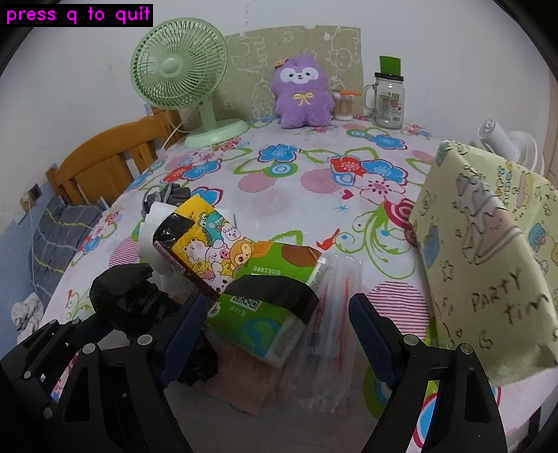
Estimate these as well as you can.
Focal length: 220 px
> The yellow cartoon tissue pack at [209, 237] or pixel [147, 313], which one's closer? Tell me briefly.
The nearer one is pixel [147, 313].
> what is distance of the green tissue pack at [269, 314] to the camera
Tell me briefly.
Its depth is about 10.5 cm.
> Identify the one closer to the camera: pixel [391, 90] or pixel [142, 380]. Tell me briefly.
Pixel [142, 380].
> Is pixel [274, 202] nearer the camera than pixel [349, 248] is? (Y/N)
N
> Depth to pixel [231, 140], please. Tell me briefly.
Roughly 44.5 cm from the viewpoint.
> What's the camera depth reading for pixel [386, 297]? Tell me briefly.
It's about 14.4 cm away.
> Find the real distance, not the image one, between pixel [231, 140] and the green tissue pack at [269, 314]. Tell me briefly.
About 44.0 cm.
